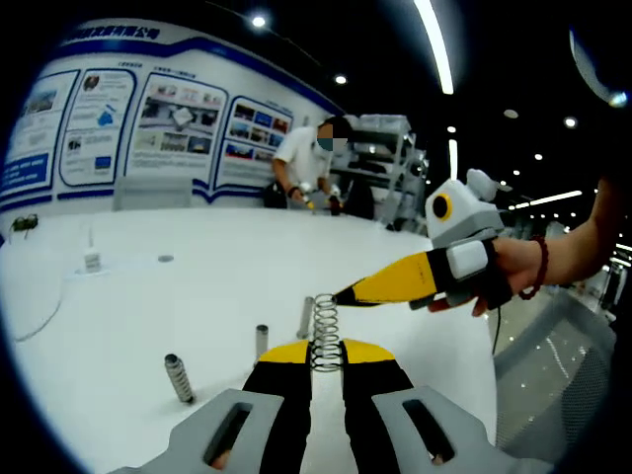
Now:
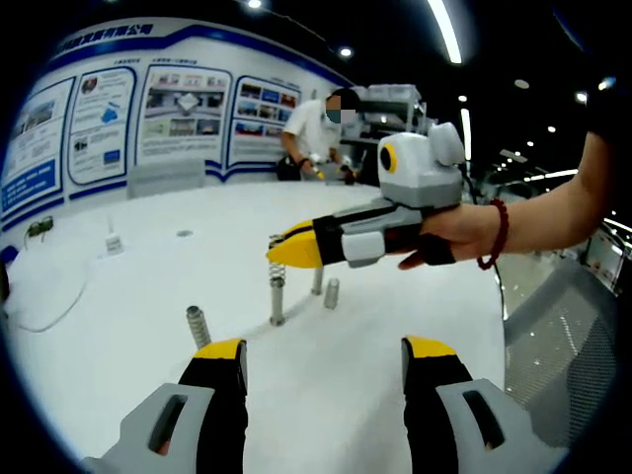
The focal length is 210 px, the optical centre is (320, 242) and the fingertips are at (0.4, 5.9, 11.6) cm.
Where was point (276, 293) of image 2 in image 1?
[260, 340]
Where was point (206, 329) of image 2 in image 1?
[186, 378]
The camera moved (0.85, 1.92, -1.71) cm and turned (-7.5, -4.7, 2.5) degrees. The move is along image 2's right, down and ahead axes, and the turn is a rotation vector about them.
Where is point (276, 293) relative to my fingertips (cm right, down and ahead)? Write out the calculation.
In image 1: (260, 340)
Lens distortion: too large to triangulate
Depth ≈ 19.8 cm
Right of the camera ≈ -4.4 cm
Down from the camera ≈ 5.0 cm
From the fingertips = (right, down, depth) − fingertips = (-4.4, 5.0, 19.8) − (0.4, 5.9, 11.6) = (-4.8, -0.9, 8.2) cm
Would closing now pinch that exact spot? no
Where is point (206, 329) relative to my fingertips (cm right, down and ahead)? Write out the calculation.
In image 1: (186, 378)
Lens distortion: too large to triangulate
Depth ≈ 15.0 cm
Right of the camera ≈ -9.8 cm
Down from the camera ≈ 7.5 cm
From the fingertips = (right, down, depth) − fingertips = (-9.8, 7.5, 15.0) − (0.4, 5.9, 11.6) = (-10.2, 1.6, 3.4) cm
Would closing now pinch that exact spot? no
